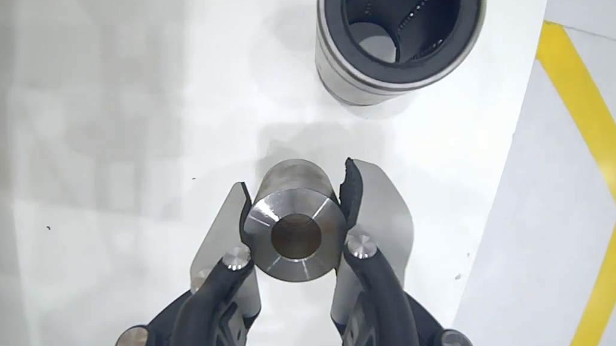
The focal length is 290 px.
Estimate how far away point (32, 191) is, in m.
0.176
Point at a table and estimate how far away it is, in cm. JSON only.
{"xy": [112, 60], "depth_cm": 15.7}
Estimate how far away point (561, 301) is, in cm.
76.7
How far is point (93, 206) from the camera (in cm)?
17.6
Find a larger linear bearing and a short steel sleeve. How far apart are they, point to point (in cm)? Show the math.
Larger linear bearing: at (400, 31), depth ≈ 13.3 cm
Short steel sleeve: at (292, 235), depth ≈ 9.8 cm
Offset across the image ≈ 10.3 cm
Depth offset = 13.3 - 9.8 = 3.5 cm
Straight-line distance = sqrt(offset across the image^2 + depth offset^2) = sqrt(10.3^2 + 3.5^2) = 10.9 cm
